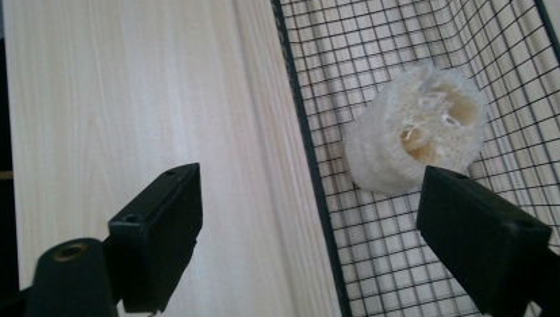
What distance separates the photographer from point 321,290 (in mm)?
219

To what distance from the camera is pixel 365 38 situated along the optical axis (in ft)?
0.81

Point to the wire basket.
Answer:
(364, 236)

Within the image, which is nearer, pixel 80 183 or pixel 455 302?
pixel 455 302

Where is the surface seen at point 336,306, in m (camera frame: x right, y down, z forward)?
(0.042, 0.110, 0.217)

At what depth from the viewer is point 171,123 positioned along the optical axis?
0.25 meters

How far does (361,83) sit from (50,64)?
27.4cm

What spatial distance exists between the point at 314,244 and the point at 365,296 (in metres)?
0.05

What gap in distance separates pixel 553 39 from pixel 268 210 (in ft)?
0.68

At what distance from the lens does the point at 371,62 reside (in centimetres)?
24.4

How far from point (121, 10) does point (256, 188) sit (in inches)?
8.10

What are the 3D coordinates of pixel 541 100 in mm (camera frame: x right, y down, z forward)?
(205, -45, 228)

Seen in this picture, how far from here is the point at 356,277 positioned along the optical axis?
21.8 centimetres

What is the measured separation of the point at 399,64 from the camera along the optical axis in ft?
0.79

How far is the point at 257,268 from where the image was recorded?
223 mm

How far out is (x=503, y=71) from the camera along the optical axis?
0.769 ft

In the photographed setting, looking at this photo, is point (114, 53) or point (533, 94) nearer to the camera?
point (533, 94)

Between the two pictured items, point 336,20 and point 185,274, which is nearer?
point 185,274
